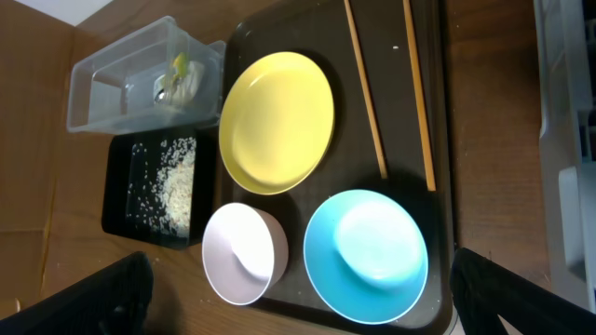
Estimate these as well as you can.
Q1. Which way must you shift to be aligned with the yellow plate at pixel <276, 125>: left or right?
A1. Left.

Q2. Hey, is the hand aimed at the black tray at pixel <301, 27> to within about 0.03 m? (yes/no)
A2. No.

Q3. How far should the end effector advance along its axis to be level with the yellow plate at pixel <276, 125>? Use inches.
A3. 13 in.

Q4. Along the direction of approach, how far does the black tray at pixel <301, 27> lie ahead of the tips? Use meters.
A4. 0.37 m.

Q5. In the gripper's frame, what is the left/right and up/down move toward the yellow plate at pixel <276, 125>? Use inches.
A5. Left by 1 in / down by 2 in.

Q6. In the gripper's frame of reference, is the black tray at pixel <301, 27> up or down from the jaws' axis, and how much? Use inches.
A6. Up by 3 in.

